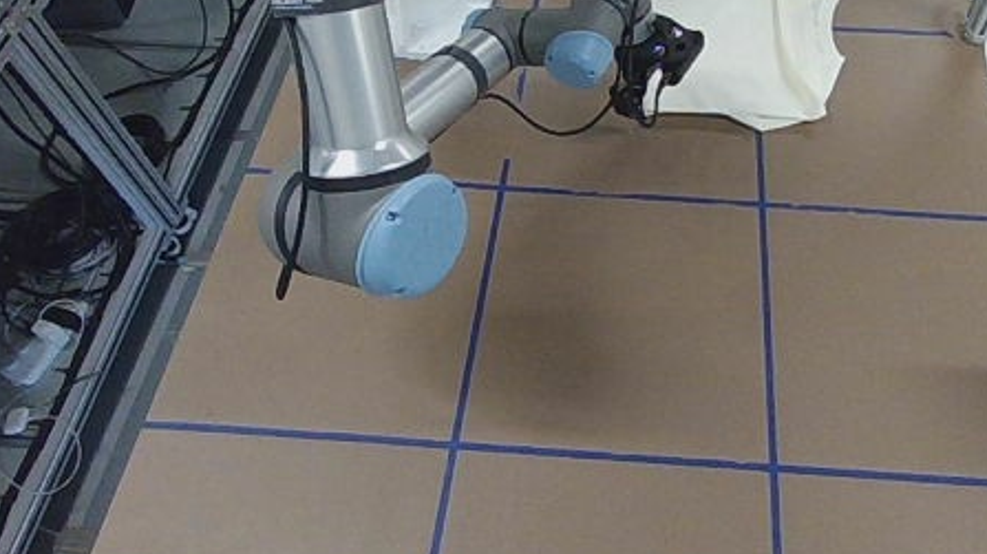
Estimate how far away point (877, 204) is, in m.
1.244
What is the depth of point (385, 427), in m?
1.037
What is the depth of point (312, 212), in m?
0.727
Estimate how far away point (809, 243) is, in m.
1.198
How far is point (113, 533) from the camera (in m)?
0.963
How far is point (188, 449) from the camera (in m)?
1.020
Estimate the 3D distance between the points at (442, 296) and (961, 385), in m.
0.710
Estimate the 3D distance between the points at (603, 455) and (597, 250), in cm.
30.4
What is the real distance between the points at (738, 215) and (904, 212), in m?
0.251
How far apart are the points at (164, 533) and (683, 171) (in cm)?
84.1
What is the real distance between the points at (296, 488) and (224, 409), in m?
0.155
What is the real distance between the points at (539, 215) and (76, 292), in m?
1.397
